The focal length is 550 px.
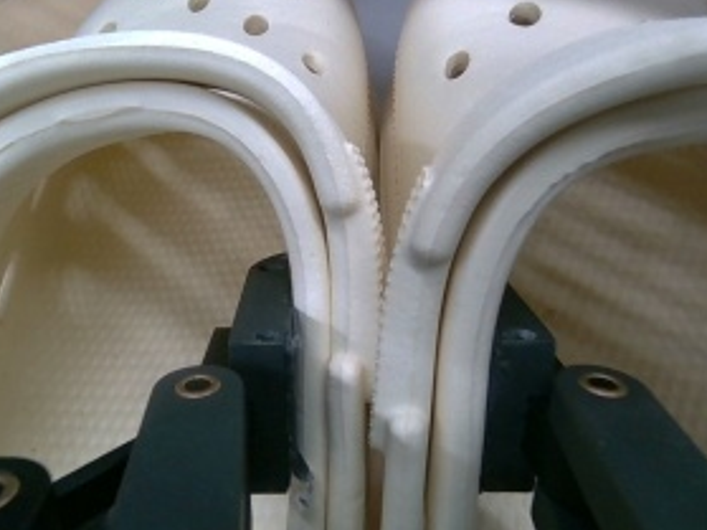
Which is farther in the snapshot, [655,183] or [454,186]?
[655,183]

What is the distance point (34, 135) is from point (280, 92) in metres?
0.042

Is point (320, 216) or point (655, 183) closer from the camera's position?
point (320, 216)

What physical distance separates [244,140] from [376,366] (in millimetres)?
41

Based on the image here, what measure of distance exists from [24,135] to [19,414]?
0.110 metres

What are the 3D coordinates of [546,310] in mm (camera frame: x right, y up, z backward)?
(57, -14, -168)

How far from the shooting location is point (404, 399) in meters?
0.079

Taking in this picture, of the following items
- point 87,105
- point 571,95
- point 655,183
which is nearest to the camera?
point 571,95

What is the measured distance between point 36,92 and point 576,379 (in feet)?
0.304

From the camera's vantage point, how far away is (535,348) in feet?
0.259

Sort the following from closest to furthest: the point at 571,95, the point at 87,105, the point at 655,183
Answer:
the point at 571,95, the point at 87,105, the point at 655,183

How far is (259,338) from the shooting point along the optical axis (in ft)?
0.260

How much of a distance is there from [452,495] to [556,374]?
23 mm

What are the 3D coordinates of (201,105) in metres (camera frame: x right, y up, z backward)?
(-0.024, 0.025, -0.086)

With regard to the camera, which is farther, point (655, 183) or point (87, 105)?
point (655, 183)

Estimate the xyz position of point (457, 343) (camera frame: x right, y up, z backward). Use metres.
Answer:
(0.015, -0.011, -0.079)

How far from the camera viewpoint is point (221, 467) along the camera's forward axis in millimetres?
58

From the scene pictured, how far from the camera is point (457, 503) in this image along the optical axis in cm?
8.1

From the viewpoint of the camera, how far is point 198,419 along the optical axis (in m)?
0.066

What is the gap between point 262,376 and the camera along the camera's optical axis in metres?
0.079

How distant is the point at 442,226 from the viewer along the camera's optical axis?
0.234ft

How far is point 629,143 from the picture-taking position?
71mm

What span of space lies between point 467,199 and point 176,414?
4.5cm
